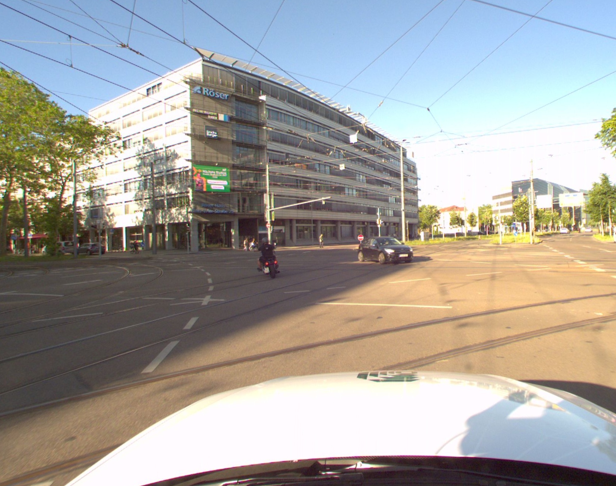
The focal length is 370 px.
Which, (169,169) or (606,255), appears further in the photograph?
(169,169)

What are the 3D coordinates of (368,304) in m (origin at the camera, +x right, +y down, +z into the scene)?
(1.33, 1.30, 7.86)

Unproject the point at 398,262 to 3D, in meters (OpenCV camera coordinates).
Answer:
(4.92, 1.03, 19.25)

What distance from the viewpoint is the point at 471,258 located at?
18957 mm

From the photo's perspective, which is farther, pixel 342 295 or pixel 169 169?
pixel 169 169

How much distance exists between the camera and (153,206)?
161ft

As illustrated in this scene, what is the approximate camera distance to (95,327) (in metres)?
7.74

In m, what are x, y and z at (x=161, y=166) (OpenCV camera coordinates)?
(-19.40, -10.44, 55.62)

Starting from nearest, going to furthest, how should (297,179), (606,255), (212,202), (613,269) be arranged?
(613,269)
(606,255)
(212,202)
(297,179)

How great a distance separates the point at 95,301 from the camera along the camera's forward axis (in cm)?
1137

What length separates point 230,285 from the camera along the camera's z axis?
13.0m

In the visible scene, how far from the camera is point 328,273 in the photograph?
1512 cm

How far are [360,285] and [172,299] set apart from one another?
5.03 meters

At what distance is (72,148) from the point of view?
44017 mm

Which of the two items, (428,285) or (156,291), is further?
(156,291)

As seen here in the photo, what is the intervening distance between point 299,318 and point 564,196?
67.6 metres

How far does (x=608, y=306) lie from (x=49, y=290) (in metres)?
16.6

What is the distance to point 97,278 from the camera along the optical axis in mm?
18620

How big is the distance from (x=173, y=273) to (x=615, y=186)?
143 feet

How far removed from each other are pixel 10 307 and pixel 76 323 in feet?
13.4

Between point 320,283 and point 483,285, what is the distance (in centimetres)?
518

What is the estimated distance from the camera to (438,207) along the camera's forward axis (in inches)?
2204

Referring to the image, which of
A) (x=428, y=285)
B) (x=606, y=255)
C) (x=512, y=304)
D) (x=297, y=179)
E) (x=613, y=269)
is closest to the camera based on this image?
(x=512, y=304)
